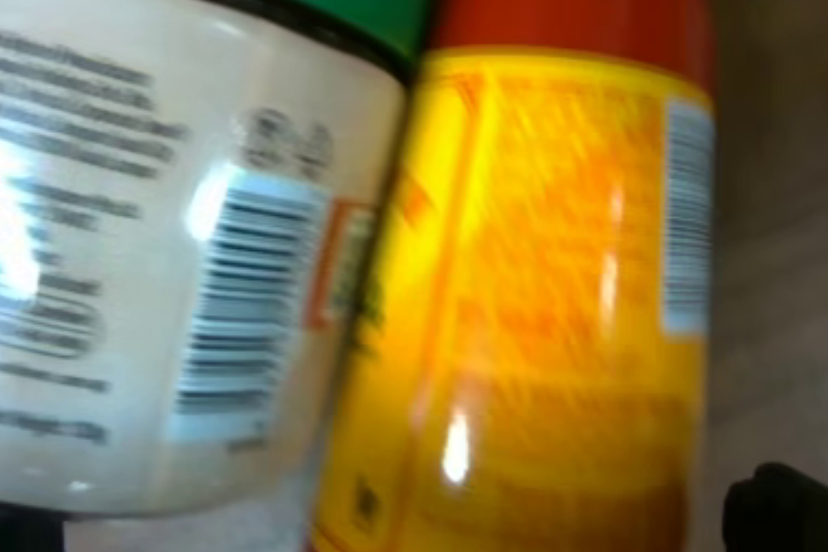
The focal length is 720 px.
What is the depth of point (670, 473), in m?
0.09
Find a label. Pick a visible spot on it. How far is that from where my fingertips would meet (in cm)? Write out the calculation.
Where the fingertips would meet: pixel (398, 502), depth ≈ 9.5 cm
Label: pixel (504, 511), depth ≈ 8.6 cm
Ahead = object depth - fingertip depth = 8.6 - 9.5 = -0.9 cm
Right of the fingertips ≈ 1.3 cm
Down from the fingertips ≈ -0.2 cm
Distance = sqrt(ahead^2 + right^2 + down^2) = sqrt((-0.9)^2 + 1.3^2 + (-0.2)^2) = 1.6 cm
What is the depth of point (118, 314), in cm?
7.4
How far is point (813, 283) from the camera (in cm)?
13.9
